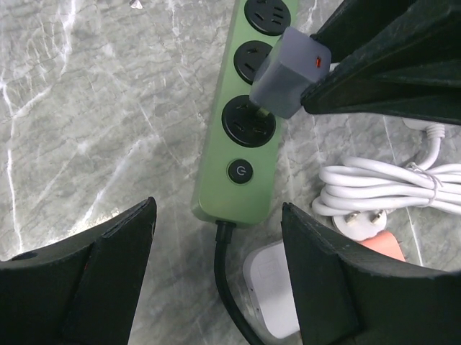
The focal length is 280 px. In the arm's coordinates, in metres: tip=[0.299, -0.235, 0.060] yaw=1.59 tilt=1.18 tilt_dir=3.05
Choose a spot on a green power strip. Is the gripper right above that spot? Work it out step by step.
Green power strip: pixel (220, 199)
Spot straight below the gripper: (211, 212)
Offset right in the image ≈ 0.005 m
Offset up in the image ≈ 0.008 m
Image right, in the arm's axes = (cos(yaw), sin(yaw)) = (cos(1.59), sin(1.59)) = (-0.019, 1.000)
Image up, in the arm's axes = (-sin(yaw), cos(yaw)) = (-1.000, -0.019)
Move = offset right × image right + offset up × image up = 0.005 × (-0.019, 1.000) + 0.008 × (-1.000, -0.019) = (-0.008, 0.005) m
New position = tip + move = (0.299, -0.235) + (-0.008, 0.005) = (0.291, -0.230) m
Length of the move = √((-0.008)² + 0.005²) = 0.009 m
Lined up (within 0.02 m)? 0.009 < 0.02, so yes
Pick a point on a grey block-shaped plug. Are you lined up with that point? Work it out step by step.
Grey block-shaped plug: pixel (298, 61)
Spot straight below the gripper: (211, 212)
Offset right in the image ≈ 0.028 m
Offset up in the image ≈ 0.064 m
Image right, in the arm's axes = (cos(yaw), sin(yaw)) = (cos(1.59), sin(1.59)) = (-0.019, 1.000)
Image up, in the arm's axes = (-sin(yaw), cos(yaw)) = (-1.000, -0.019)
Move = offset right × image right + offset up × image up = 0.028 × (-0.019, 1.000) + 0.064 × (-1.000, -0.019) = (-0.065, 0.027) m
New position = tip + move = (0.299, -0.235) + (-0.065, 0.027) = (0.234, -0.208) m
Length of the move = √((-0.065)² + 0.027²) = 0.070 m
Lined up (within 0.02 m)? 0.070 ≥ 0.02, so no
